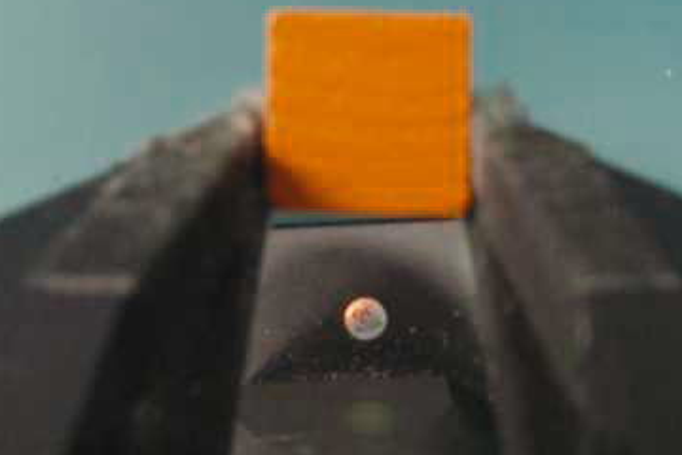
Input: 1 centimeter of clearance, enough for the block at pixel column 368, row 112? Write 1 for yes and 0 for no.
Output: 0
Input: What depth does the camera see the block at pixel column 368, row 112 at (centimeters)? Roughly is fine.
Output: Roughly 15 centimeters from the viewpoint.
